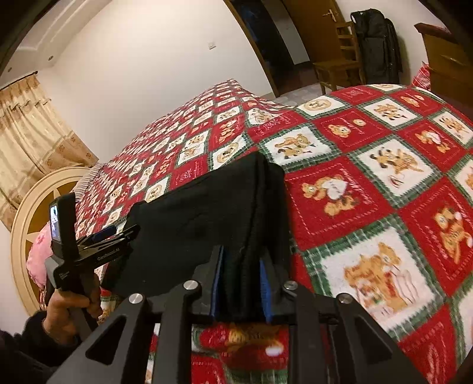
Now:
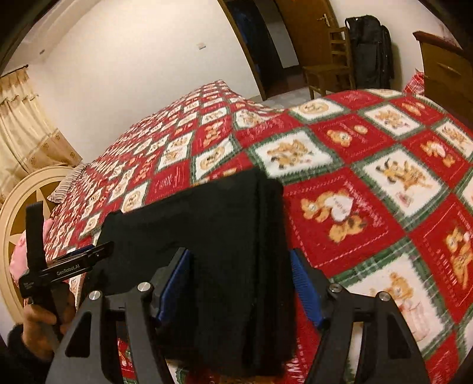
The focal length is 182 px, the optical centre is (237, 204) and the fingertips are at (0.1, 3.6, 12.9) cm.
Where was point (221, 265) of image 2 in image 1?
[230, 234]
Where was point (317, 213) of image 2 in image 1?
[315, 194]
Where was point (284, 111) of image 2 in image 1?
[293, 108]
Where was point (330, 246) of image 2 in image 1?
[325, 219]
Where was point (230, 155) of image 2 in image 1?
[243, 149]
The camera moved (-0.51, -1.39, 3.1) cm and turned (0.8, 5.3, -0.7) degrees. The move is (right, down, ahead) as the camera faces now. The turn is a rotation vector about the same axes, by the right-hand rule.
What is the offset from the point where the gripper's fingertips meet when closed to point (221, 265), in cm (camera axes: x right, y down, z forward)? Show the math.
Match in image 1: (230, 234)
Lens distortion: too large to triangulate
Depth ≈ 12.2 cm
Right of the camera ≈ -1.1 cm
Down from the camera ≈ 4.3 cm
Offset = (right, down, depth) − fingertips = (-1.1, 4.3, 12.2) − (0.1, 3.6, 12.9) = (-1.2, 0.7, -0.7) cm
Would the fingertips close on that exact spot? yes
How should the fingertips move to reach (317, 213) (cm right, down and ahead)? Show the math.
Match in image 1: (315, 194)
Lens distortion: small
Corrected for the turn = (315, 194) rotated by (-0.8, -5.3, 0.7) degrees = (296, 198)
Parallax in x = 296 − 317 = -21 px
Pixels from centre = 296 − 237 = 59 px
Depth = (focal length × move right − pixels from centre × move ahead) ÷ parallax = (182 × (-0.51) − 59 × 3.1) ÷ (-21) = (-92.82 − 182.9) ÷ (-21) = -275.72 ÷ (-21) = 13.1 cm
Right of the camera ≈ 6.2 cm
Down from the camera ≈ 0.7 cm
Offset = (right, down, depth) − fingertips = (6.2, 0.7, 13.1) − (0.1, 3.6, 12.9) = (6.1, -2.9, 0.2) cm
Would the fingertips close on that exact spot? no
